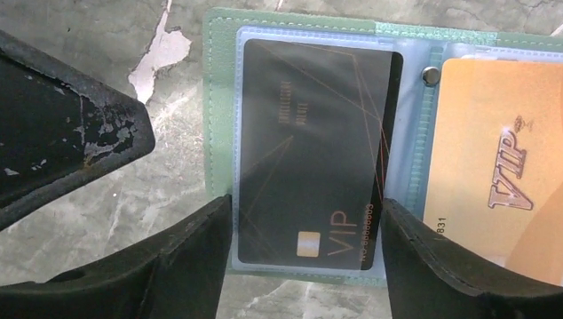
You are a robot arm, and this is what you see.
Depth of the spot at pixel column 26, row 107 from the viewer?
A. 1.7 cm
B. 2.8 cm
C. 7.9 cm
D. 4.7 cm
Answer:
C
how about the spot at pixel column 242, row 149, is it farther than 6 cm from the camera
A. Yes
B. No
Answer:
A
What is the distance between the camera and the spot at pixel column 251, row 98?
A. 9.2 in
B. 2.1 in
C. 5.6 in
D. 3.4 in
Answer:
C
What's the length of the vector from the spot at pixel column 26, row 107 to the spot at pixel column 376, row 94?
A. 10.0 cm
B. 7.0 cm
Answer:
A
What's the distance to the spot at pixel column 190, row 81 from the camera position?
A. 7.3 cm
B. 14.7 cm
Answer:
B
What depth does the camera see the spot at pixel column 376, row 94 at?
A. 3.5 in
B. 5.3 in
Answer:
B
